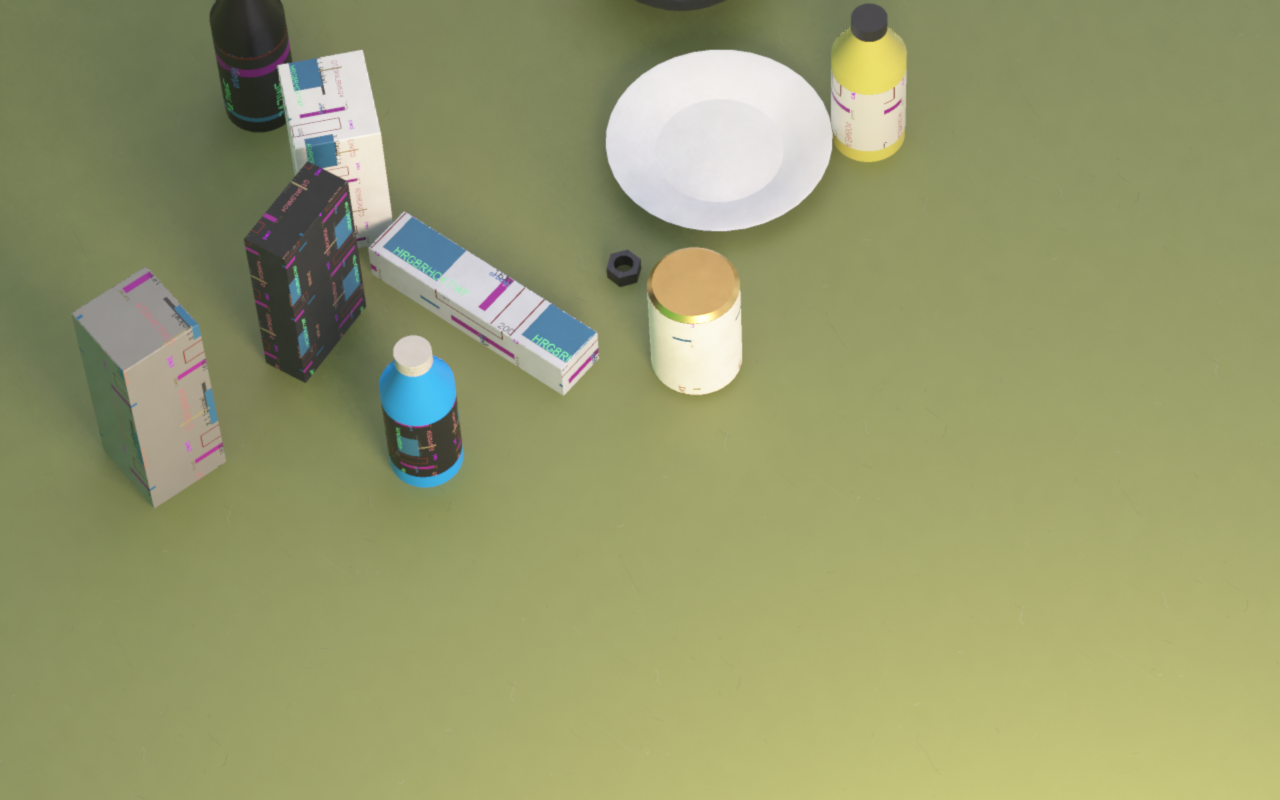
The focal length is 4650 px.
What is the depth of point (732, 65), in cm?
393.0
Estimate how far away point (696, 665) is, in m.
3.62
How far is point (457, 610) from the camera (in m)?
3.66
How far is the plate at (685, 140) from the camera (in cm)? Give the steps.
Actual span ≈ 18.8 cm
Endpoints: (606, 140), (831, 140)
Apparent span = 831 - 606 = 225 px
Depth = focal length × actual span / apparent span = 4650 × 18.8 / 225 = 388.5 cm
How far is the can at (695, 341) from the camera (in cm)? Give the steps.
Actual span ≈ 12.4 cm
Endpoints: (691, 248), (698, 394)
Apparent span = √((698 - 691)² + (394 - 248)²) = 146 px
Depth = focal length × actual span / apparent span = 4650 × 12.4 / 146 = 394.9 cm
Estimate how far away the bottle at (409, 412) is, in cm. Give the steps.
Actual span ≈ 5.8 cm
Endpoints: (383, 416), (457, 406)
Apparent span = √((457 - 383)² + (416 - 406)²) = 75 px
Depth = focal length × actual span / apparent span = 4650 × 5.8 / 75 = 359.6 cm
